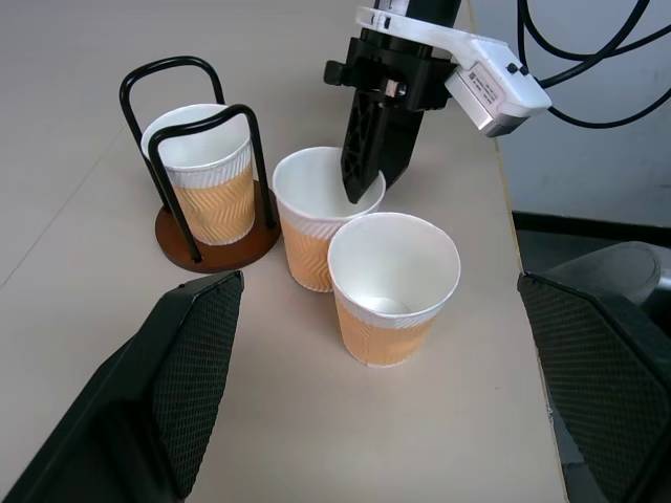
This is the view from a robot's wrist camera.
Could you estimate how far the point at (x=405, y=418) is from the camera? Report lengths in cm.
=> I'd say 25 cm.
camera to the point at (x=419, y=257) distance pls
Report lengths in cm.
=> The depth is 25 cm.
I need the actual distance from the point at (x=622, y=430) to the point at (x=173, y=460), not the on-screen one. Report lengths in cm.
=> Around 7 cm.
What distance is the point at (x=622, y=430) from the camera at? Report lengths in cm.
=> The camera is 7 cm from the point at (x=622, y=430).
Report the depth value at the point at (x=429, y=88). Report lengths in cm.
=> I'd estimate 22 cm.
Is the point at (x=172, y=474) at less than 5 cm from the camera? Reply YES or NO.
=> NO.
